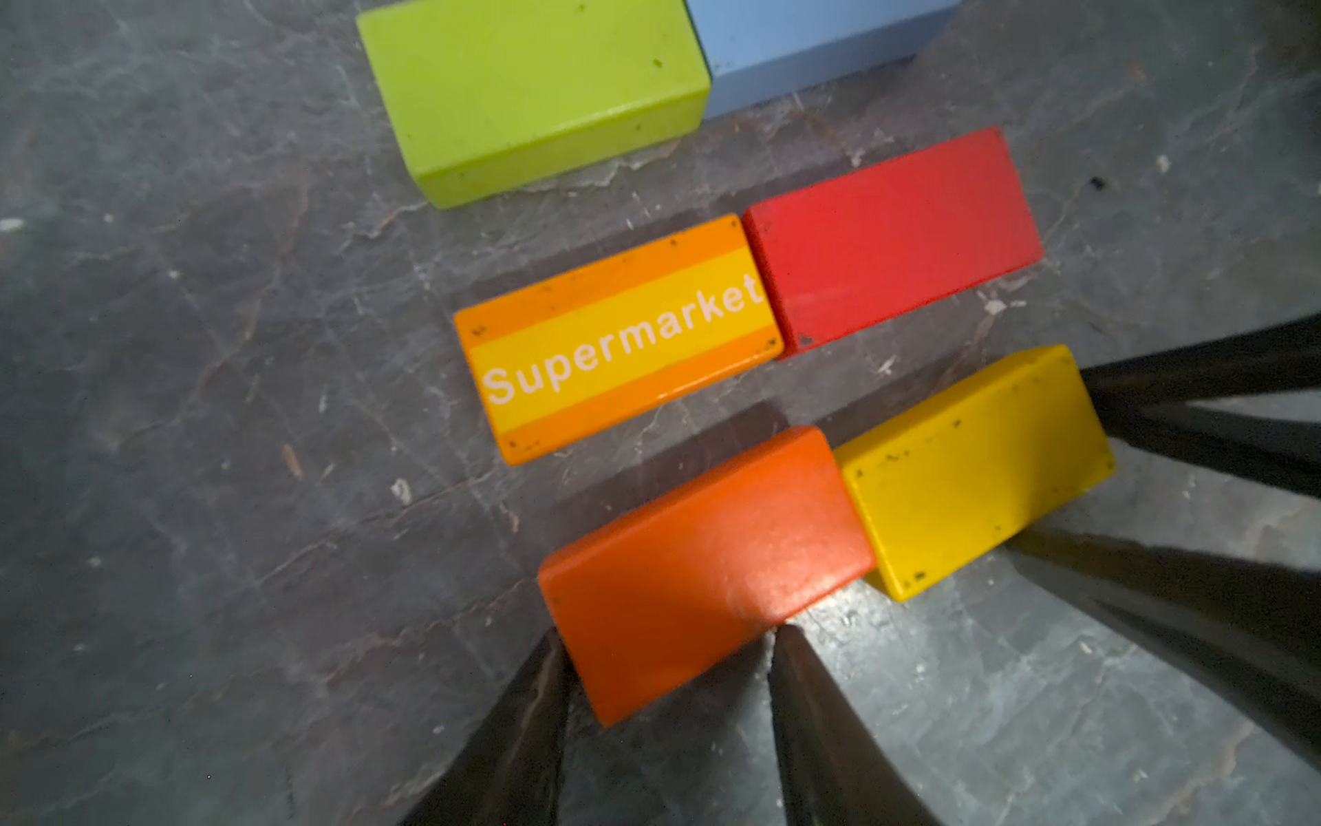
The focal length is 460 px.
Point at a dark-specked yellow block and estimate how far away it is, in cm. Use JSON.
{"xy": [980, 466], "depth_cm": 9.7}
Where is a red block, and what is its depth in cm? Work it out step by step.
Pixel: (892, 235)
Edges: (870, 167), (916, 308)
Span in pixels = sqrt((916 - 870)^2 + (308 - 167)^2) = 148 px
Real span ≈ 2.9 cm
Distance from the camera = focal length * real span / span in pixels = 460 * 2.9 / 148 = 9.0 cm
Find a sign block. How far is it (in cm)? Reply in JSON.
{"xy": [614, 343], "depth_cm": 8.7}
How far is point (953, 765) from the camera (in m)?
0.107
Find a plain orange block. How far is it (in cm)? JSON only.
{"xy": [706, 572], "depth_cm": 8.7}
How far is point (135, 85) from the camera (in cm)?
9.1
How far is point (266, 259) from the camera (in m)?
0.093
